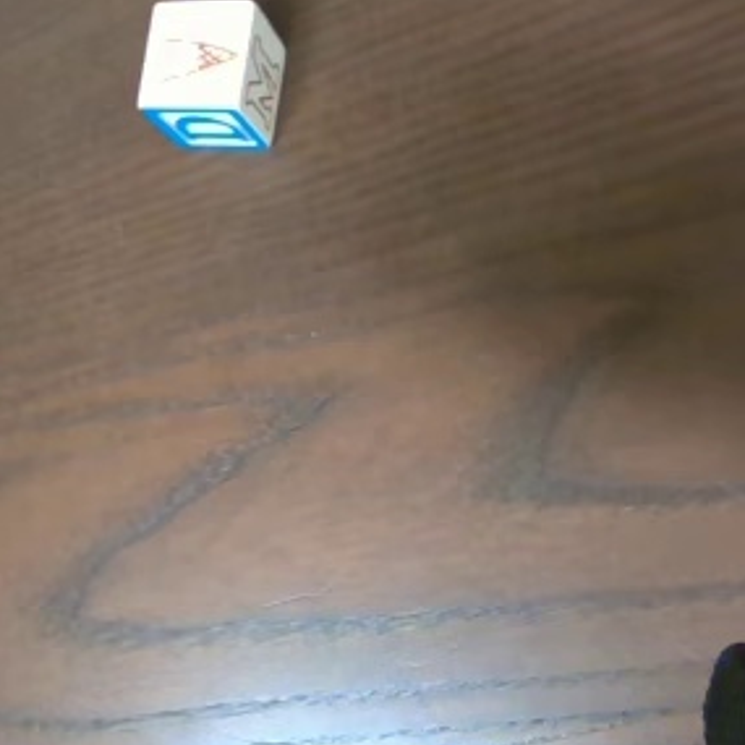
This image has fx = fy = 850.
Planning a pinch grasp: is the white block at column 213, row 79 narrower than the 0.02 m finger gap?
no
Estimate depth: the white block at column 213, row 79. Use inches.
Maybe 8.8 in.
